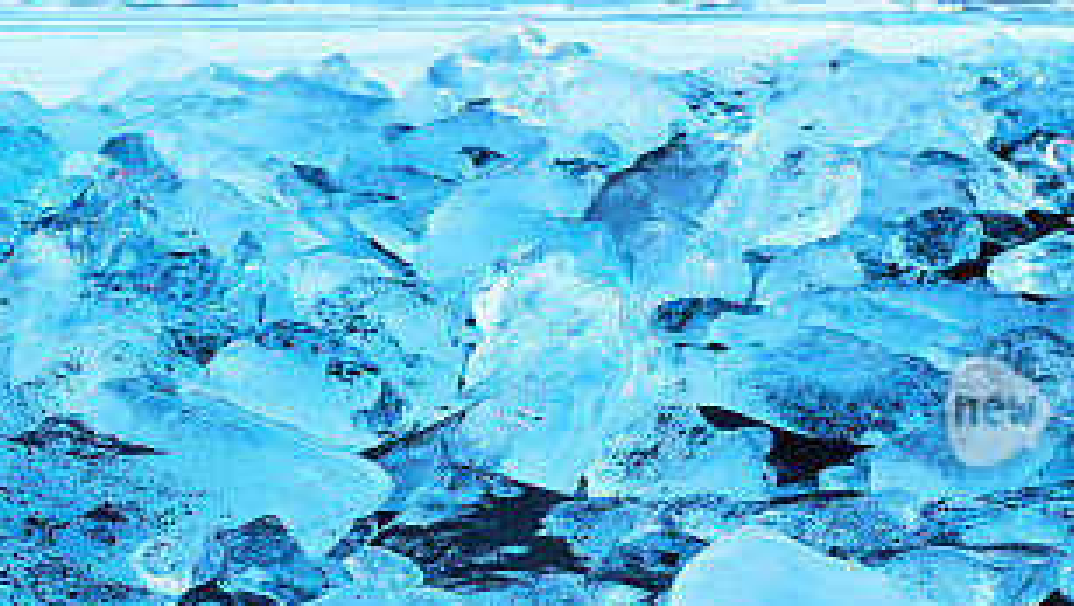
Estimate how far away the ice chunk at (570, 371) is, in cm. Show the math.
Opposite edges: (568, 248), (568, 495)
Actual size ≈ 34.1 cm
Size in the image = 495 - 248 = 247 px
Focal length ≈ 1660 px
Depth = focal length × actual size / size in the image = 1660 × 34.1 / 247 = 229.2 cm
